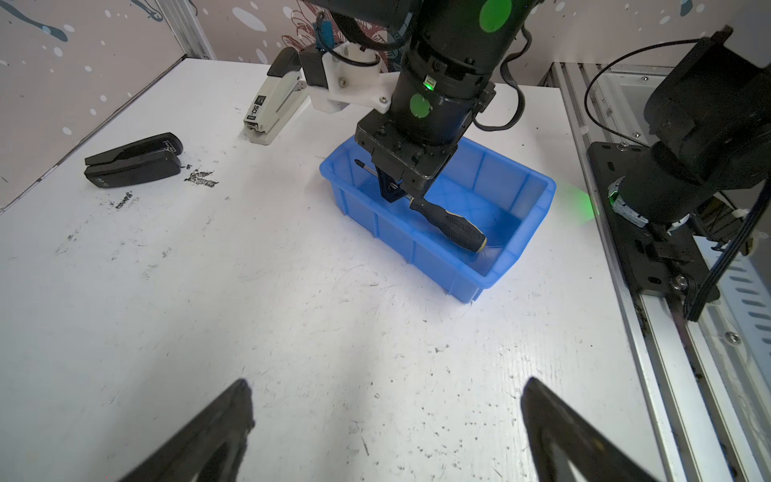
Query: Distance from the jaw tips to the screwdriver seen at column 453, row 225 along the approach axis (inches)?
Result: Approx. 7.3 inches
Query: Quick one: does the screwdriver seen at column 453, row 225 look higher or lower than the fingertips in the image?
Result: Higher
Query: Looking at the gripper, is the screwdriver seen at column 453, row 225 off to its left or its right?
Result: Right
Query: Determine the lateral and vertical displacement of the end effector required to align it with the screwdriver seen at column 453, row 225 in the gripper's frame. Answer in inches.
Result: Right: 2.9 inches; down: 1.0 inches
